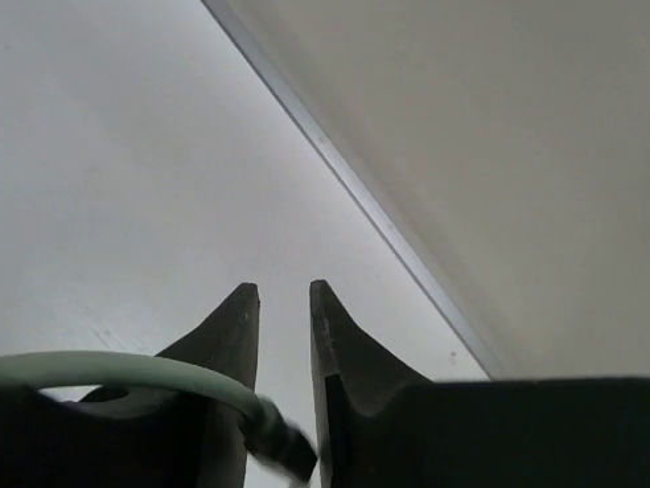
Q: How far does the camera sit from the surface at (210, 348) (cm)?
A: 9.7 cm
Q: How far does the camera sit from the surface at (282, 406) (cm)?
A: 48.6 cm
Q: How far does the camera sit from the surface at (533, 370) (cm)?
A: 63.1 cm
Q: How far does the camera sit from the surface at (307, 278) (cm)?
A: 53.1 cm
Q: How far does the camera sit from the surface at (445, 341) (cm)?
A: 60.4 cm
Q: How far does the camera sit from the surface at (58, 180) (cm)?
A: 43.1 cm
